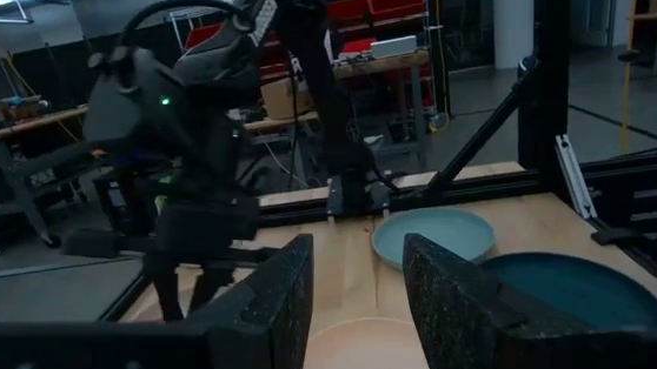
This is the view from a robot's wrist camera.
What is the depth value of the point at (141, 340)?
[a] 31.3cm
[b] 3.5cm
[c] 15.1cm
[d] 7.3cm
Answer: [b]
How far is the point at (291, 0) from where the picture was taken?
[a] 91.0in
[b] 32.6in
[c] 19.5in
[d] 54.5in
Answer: [c]
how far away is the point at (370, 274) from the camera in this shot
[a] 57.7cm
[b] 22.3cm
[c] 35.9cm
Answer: [a]
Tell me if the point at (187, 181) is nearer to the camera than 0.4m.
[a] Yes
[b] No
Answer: [a]
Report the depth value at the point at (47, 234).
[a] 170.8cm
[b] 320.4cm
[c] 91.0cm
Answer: [b]
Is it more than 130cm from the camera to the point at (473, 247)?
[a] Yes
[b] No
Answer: [b]
